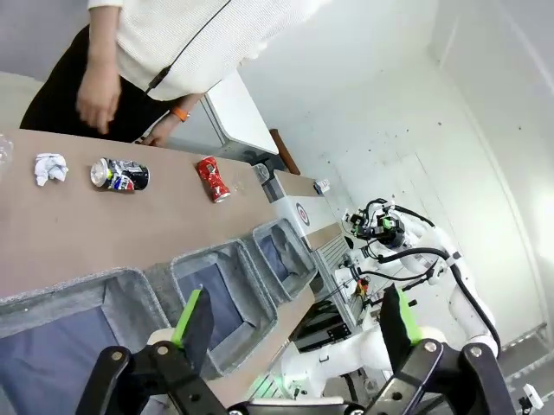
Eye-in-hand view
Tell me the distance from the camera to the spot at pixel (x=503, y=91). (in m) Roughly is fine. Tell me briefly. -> 2.1 meters from the camera.
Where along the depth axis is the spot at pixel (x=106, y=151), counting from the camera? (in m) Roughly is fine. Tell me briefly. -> 0.6 meters from the camera.
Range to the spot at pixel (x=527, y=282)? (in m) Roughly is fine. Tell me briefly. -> It's about 2.9 meters away.
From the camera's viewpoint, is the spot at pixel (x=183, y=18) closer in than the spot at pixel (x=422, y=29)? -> yes
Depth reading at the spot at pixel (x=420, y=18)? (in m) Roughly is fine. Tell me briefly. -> 2.4 meters or so.
